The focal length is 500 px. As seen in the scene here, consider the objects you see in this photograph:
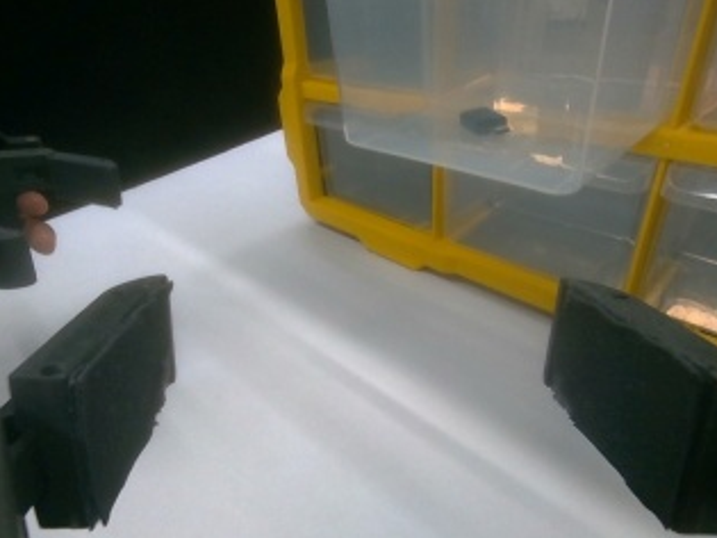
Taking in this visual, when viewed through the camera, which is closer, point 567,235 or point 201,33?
point 567,235

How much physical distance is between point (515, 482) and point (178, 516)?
148 mm

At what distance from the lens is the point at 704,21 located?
195mm

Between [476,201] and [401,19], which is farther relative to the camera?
[476,201]

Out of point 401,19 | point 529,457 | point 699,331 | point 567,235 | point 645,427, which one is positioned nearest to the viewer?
point 645,427

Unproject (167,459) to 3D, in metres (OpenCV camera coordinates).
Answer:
(-0.094, 0.094, 0.236)

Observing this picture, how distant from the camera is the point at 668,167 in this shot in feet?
0.729

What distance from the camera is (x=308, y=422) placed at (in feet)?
0.824

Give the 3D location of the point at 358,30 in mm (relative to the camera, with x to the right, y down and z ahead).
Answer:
(0, -98, 205)

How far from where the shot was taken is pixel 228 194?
494mm

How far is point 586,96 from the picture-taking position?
0.167m

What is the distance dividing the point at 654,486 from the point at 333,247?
32.7 cm

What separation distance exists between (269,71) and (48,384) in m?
0.636

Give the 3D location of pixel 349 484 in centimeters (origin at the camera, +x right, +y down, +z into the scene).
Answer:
(-0.5, 9.6, 22.2)

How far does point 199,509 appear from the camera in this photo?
0.701 feet

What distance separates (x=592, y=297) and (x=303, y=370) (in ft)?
0.697

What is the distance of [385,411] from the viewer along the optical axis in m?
0.255

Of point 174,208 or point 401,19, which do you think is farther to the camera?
point 174,208

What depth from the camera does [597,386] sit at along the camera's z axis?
87mm

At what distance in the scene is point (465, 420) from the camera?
0.248 meters

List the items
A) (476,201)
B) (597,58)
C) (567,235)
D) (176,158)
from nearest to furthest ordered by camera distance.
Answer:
(597,58) < (567,235) < (476,201) < (176,158)

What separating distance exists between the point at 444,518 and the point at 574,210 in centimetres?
16.9

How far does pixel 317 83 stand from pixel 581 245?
0.209 metres
